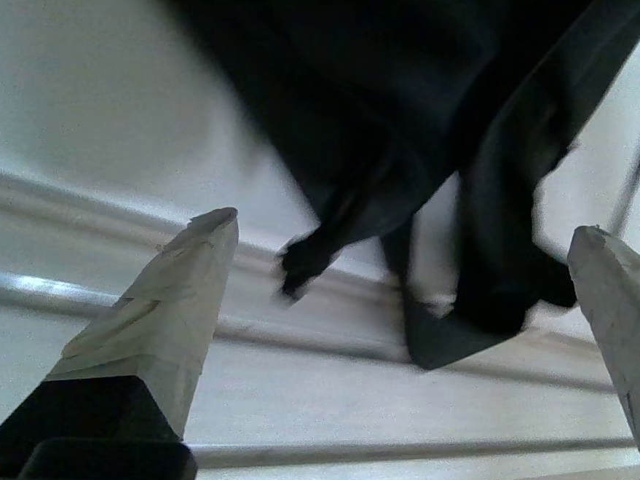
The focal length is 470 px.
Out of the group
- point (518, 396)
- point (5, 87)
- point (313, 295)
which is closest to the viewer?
point (5, 87)

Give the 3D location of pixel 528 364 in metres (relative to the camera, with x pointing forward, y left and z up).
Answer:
(0.282, -0.131, -0.078)

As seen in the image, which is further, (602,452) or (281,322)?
(602,452)

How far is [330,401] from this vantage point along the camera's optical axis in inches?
7.57

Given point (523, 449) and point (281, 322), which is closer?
point (281, 322)

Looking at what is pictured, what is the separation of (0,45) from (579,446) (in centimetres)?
37.2

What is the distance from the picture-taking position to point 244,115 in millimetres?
182

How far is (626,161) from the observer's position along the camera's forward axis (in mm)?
418

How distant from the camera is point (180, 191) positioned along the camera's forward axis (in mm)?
168

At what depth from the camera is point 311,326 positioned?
19.2 cm

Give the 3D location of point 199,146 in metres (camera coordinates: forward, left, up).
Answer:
(0.172, 0.042, 0.033)

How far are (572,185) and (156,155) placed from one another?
12.11 inches

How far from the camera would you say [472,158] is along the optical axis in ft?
0.560

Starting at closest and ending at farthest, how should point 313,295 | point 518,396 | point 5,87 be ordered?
1. point 5,87
2. point 313,295
3. point 518,396

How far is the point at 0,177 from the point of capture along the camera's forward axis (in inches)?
5.52

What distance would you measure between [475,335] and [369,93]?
11.6 cm

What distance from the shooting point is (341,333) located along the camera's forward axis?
0.658ft

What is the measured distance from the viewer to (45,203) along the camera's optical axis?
0.146 m

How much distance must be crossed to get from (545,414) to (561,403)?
2.3cm

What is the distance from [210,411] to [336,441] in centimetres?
5.7

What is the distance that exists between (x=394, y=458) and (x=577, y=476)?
0.178 meters

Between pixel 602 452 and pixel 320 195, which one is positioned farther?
pixel 602 452

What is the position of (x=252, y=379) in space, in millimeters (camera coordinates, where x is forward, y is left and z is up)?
(174, 24, -51)
